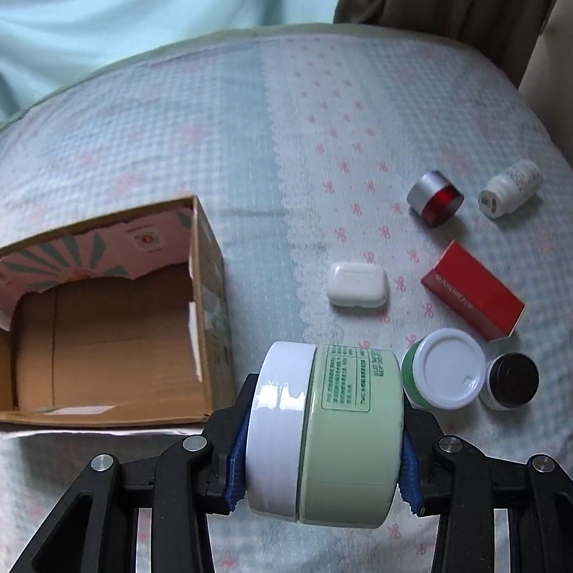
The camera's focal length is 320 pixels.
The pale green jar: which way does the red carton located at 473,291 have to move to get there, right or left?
Left
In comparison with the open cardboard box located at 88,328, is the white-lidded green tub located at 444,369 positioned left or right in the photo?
Right
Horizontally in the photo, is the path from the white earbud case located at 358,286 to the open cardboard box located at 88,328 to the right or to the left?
Left
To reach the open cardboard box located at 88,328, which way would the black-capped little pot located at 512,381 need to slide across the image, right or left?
Left
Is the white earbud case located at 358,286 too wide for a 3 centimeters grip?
Yes
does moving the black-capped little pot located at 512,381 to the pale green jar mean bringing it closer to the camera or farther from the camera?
Closer
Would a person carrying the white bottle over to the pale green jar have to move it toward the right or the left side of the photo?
Left
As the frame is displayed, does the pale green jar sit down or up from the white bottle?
Down
